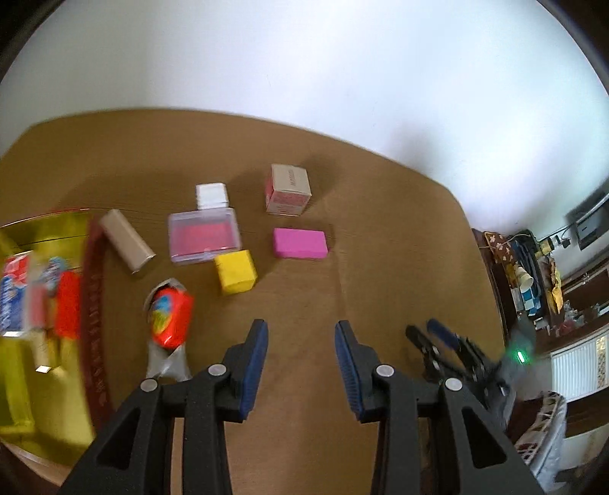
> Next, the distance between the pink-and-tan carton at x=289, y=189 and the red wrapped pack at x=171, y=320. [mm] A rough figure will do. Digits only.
193
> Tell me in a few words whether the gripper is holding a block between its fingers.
No, the fingers are empty.
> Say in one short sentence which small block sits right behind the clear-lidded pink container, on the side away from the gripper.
A white block is right behind the clear-lidded pink container.
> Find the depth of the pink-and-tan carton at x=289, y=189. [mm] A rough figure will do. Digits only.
270
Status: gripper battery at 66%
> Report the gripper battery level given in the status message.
66%
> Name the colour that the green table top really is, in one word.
Brown
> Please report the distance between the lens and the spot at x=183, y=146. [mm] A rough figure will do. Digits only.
296
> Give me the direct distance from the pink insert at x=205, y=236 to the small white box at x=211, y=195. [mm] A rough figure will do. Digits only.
54
